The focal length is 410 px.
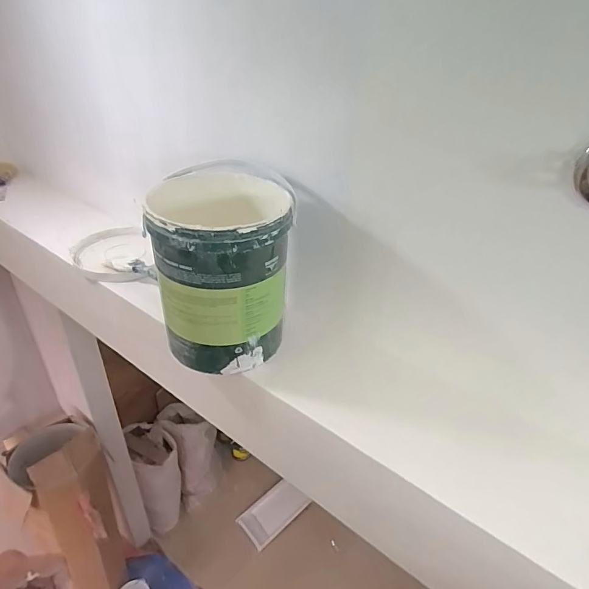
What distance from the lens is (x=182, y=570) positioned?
90.47 inches

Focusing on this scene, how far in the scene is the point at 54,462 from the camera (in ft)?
4.78

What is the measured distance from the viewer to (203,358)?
0.51 meters

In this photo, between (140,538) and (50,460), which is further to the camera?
(140,538)

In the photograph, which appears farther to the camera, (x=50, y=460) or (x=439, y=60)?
(x=50, y=460)

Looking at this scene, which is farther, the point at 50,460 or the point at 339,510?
the point at 50,460

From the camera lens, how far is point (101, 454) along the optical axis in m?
1.61

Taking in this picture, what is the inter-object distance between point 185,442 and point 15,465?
915 millimetres

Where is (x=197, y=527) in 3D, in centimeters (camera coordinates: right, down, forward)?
(-59.7, 143.1, 249.4)

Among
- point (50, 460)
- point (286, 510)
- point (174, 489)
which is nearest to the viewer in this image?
point (50, 460)

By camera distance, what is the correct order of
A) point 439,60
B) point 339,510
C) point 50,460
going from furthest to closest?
point 50,460, point 339,510, point 439,60

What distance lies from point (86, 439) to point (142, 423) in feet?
2.44

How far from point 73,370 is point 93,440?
1.037 feet

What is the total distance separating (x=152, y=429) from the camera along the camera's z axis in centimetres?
231.3

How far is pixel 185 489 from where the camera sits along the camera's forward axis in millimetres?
2524

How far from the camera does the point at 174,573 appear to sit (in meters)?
2.30

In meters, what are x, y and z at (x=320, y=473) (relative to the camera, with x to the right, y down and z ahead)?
(0.037, 0.255, 0.578)

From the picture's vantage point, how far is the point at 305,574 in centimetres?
233.8

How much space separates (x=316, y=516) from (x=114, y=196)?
2361 millimetres

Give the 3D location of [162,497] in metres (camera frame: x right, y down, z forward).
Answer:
(-0.745, 1.148, 2.294)

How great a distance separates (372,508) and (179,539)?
7.794ft

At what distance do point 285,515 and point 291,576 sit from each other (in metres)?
0.33

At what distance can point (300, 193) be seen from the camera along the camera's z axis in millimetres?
558
